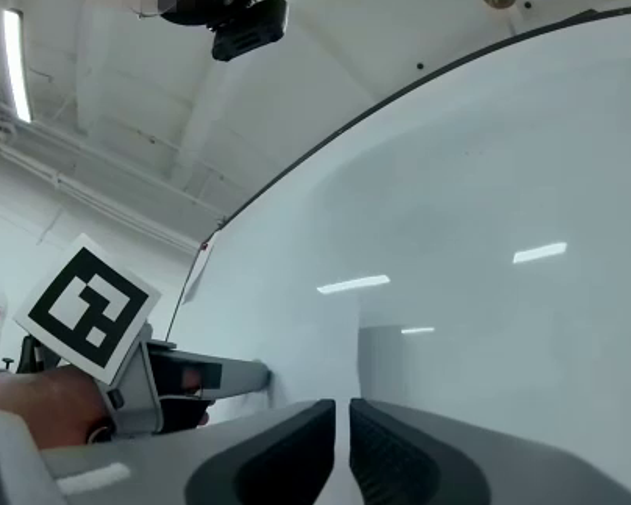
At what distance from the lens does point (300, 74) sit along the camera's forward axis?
204.6 cm

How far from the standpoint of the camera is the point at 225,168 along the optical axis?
310.0 centimetres

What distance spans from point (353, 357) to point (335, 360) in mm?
18

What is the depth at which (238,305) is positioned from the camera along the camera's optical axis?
1.109 ft

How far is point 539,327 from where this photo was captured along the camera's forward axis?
0.269ft

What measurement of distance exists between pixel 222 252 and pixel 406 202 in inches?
17.80

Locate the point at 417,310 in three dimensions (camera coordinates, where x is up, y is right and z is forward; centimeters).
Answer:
(-3.6, 6.5, 13.8)

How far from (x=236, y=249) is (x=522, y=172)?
45.0 cm

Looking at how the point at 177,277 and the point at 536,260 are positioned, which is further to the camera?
the point at 177,277

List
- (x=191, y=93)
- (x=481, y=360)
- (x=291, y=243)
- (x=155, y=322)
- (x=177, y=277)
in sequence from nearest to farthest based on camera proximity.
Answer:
(x=481, y=360) → (x=291, y=243) → (x=191, y=93) → (x=155, y=322) → (x=177, y=277)

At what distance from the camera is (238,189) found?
3394 mm

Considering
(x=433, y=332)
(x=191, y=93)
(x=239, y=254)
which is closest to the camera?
(x=433, y=332)

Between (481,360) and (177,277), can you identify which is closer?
(481,360)

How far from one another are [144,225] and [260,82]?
2.180m

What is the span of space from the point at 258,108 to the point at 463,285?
9.349 feet

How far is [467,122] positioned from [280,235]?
264 mm

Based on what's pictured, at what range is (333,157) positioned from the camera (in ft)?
1.110

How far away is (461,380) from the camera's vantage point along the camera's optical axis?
0.098 metres

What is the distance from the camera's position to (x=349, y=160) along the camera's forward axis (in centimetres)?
29.8

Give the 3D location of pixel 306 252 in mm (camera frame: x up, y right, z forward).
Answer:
(0, -10, 265)

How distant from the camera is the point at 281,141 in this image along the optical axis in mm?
2691

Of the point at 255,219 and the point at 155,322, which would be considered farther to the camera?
the point at 155,322

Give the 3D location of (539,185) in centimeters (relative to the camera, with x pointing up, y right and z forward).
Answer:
(4.7, 14.0, 11.1)
